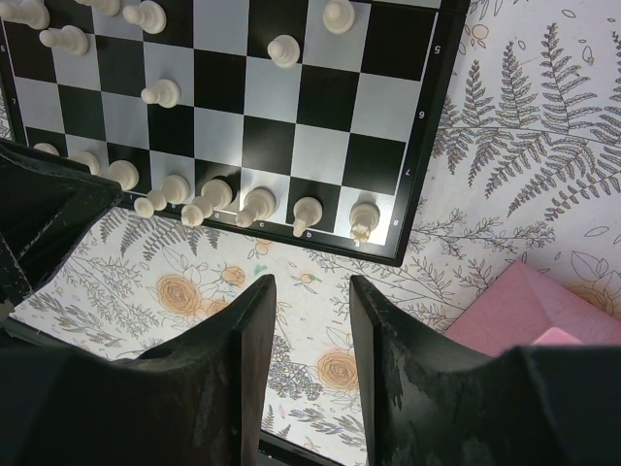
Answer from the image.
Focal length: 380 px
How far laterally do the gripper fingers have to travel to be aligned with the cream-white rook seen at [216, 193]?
Left: 58 mm.

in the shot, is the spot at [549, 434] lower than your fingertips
Yes.

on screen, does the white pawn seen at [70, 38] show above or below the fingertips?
Above.

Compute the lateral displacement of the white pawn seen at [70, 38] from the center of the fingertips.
Left: 138 mm.

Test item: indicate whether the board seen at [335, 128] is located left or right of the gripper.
Right.

